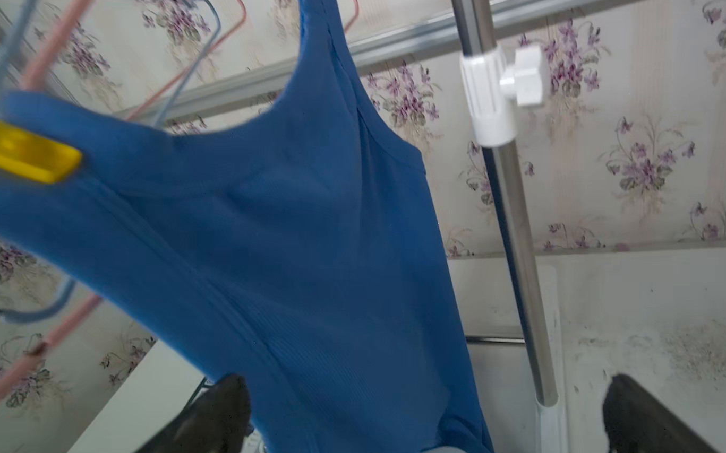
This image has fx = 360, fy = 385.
1. Camera-wise, the surface at <541, 37> or the surface at <172, 284>, which is closer?
1: the surface at <172, 284>
2: the surface at <541, 37>
1
2. Which of these is closer to the viewer: the surface at <332, 66> or the surface at <115, 135>?
1: the surface at <115, 135>
2: the surface at <332, 66>
1
3. Find the depth of the surface at <565, 93>.
1: 29 in
2: 18 in
2
4. How far does the camera sit from the surface at <296, 154>?
1: 15 in
2: 9 in
2
5. I'd like the distance from the camera to the surface at <389, 445>.
1: 19 in
2: 11 in
2
